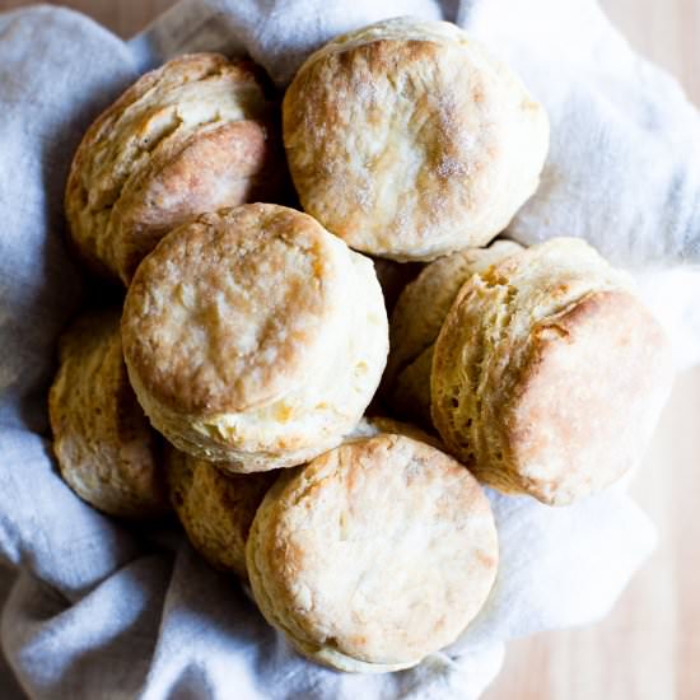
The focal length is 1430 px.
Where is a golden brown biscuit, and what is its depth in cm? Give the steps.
Location: (413, 140)
Endpoints: (283, 107), (540, 171)
Span in pixels = sqrt((540 - 283)**2 + (171 - 107)**2) = 265 px
Physical span ~ 6.6 cm
Distance from the camera = focal length * physical span / span in pixels = 1430 * 6.6 / 265 = 35.6 cm
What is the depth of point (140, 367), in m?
0.339
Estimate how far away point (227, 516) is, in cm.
37.3
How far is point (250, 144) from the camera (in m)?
0.367
